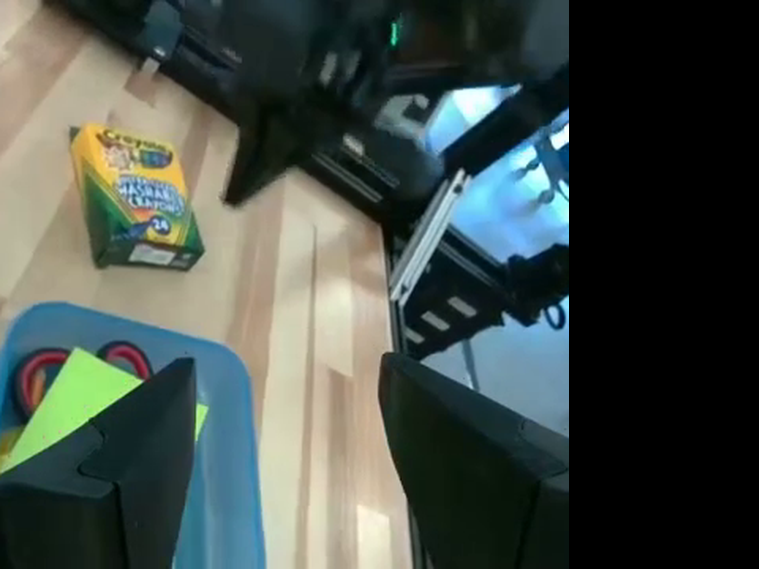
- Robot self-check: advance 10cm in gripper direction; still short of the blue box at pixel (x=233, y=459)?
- yep
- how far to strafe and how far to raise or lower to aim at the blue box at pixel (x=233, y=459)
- 1.5cm left, 15.4cm down
